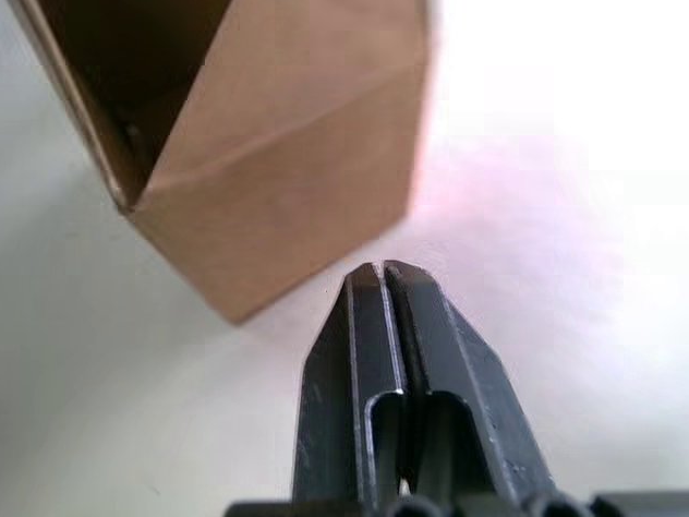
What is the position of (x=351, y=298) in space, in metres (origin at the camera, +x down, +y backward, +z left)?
(0.007, -0.076, -0.001)

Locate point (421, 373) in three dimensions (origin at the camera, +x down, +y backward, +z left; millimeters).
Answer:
(17, -64, -12)

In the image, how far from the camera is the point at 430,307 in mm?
73

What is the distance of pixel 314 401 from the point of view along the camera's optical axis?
64mm

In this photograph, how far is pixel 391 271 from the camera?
8.4 cm

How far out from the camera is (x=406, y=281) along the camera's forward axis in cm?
7.8

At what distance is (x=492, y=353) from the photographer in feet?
0.228

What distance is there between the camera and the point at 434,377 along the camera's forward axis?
6.2cm

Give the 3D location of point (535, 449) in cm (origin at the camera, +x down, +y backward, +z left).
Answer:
(2.8, -6.2, -2.8)

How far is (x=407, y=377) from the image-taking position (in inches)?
2.56

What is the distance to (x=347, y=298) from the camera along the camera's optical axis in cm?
7.6

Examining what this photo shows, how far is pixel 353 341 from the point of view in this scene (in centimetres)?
6.7
